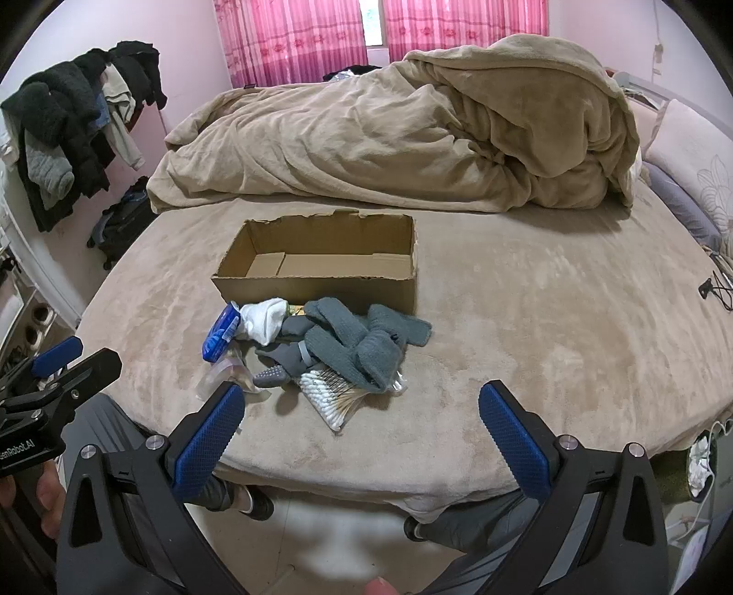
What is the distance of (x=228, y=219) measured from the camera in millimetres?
544

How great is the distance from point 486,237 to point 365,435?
14.18 inches

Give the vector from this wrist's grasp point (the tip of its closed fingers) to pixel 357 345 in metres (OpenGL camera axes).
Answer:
(-0.006, -0.007, -0.136)

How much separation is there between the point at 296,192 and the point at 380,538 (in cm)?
83.3

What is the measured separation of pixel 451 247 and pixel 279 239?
0.267 metres

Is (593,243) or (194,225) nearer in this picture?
(593,243)

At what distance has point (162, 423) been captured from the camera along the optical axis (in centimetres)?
27.4

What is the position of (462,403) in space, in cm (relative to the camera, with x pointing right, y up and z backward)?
(10.4, -10.9, -26.8)

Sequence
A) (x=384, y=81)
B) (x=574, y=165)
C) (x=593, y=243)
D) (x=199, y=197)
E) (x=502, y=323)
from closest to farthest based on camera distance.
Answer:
(x=502, y=323)
(x=574, y=165)
(x=593, y=243)
(x=384, y=81)
(x=199, y=197)

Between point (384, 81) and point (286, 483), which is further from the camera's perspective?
point (384, 81)

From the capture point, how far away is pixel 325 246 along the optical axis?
413 millimetres

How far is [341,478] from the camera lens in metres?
0.245

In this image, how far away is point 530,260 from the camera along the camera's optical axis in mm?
388

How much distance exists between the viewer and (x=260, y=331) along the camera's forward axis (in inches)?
10.83

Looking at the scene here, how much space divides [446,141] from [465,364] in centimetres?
37.5

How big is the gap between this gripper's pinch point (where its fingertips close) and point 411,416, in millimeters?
168

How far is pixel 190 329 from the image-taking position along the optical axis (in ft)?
1.160

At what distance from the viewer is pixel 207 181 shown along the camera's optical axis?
0.568 meters

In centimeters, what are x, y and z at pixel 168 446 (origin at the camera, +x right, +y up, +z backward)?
(-6.0, -4.6, -6.4)

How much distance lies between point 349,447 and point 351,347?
0.105m

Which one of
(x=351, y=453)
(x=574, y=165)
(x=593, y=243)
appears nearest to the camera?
(x=351, y=453)

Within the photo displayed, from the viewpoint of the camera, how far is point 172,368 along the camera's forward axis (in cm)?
31.7

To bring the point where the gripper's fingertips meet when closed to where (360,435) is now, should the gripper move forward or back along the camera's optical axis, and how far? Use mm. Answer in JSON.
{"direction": "forward", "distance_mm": 134}

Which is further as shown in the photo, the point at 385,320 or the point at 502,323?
the point at 502,323

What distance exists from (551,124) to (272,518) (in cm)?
104.5

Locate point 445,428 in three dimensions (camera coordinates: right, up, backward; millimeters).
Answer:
(85, -130, -256)

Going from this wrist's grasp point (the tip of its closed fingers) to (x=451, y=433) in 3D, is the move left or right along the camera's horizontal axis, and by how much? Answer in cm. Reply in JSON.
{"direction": "right", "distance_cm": 8.8}
